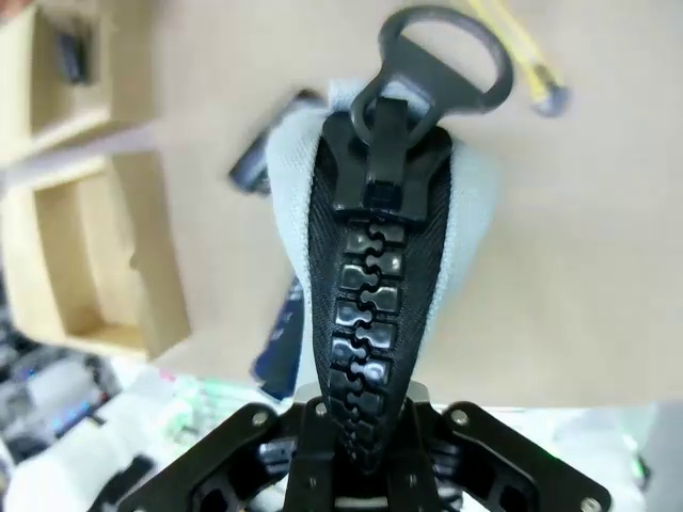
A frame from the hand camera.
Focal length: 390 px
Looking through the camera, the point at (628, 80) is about 264 millimeters away.
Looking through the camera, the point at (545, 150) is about 310 millimeters away.
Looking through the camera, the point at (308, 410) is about 100 millimeters away.
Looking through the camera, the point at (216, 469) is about 88 millimeters away.
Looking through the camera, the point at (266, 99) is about 370 millimeters away.
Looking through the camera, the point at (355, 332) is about 83 millimeters away.
